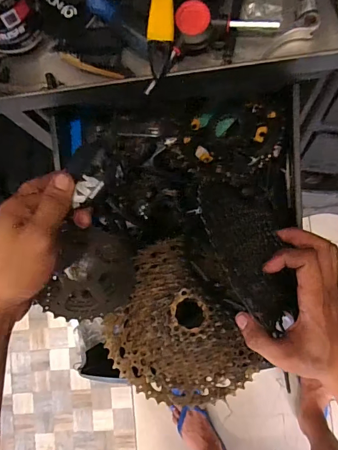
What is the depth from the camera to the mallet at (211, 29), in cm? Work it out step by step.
Edge pixels: (175, 45), (279, 21)
Actual size across the line of sight ~ 9.5 cm
Size in the image = sqrt((279 - 175)**2 + (45 - 21)**2) = 107 px
Focal length ~ 380 px
Depth = focal length * actual size / size in the image = 380 * 9.5 / 107 = 33.7 cm
